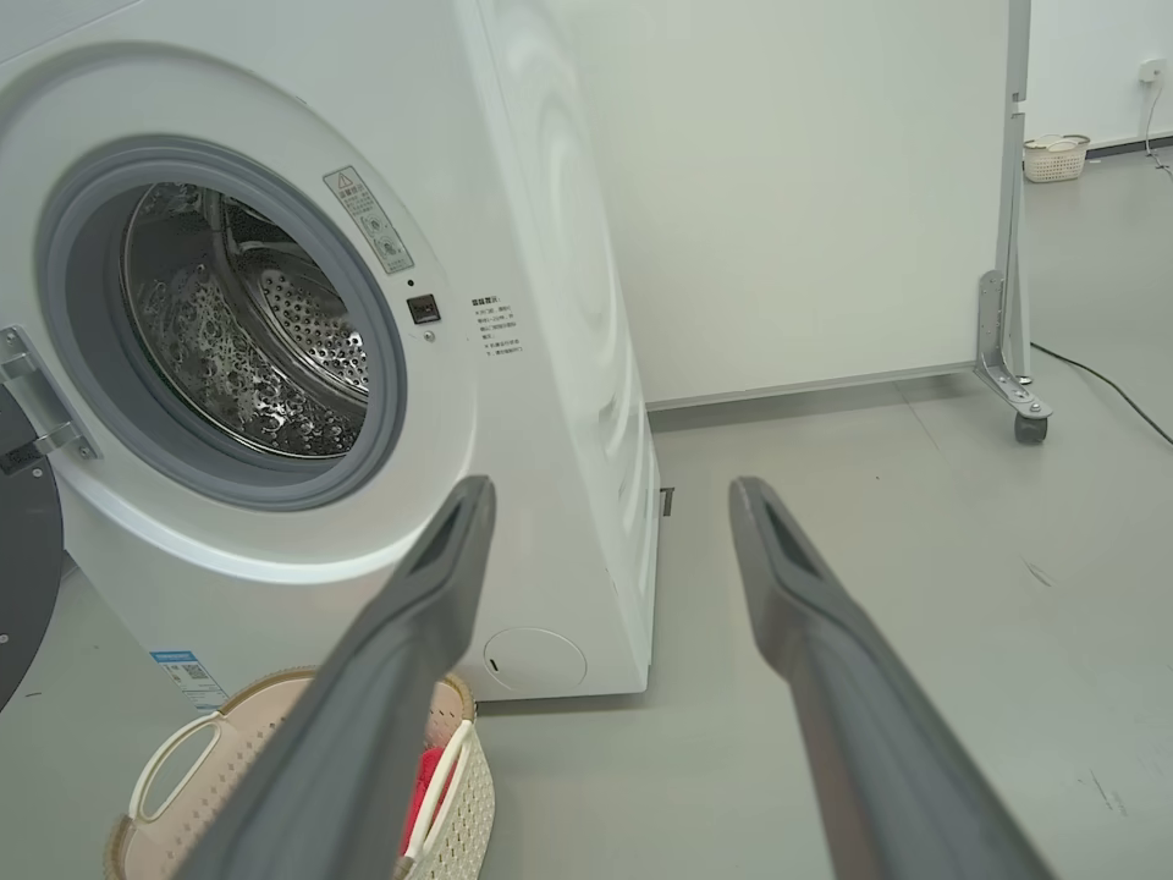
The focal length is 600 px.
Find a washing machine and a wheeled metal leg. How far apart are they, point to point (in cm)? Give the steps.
Washing machine: at (179, 362), depth ≈ 65.0 cm
Wheeled metal leg: at (993, 370), depth ≈ 105.7 cm
Offset across the image ≈ 116.9 cm
Depth offset = 105.7 - 65.0 = 40.7 cm
Straight-line distance = √(offset across the image² + depth offset²) = √(116.9² + 40.7²) = 123.8 cm
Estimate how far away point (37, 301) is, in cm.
52.7
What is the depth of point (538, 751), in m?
0.686
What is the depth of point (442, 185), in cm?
41.7
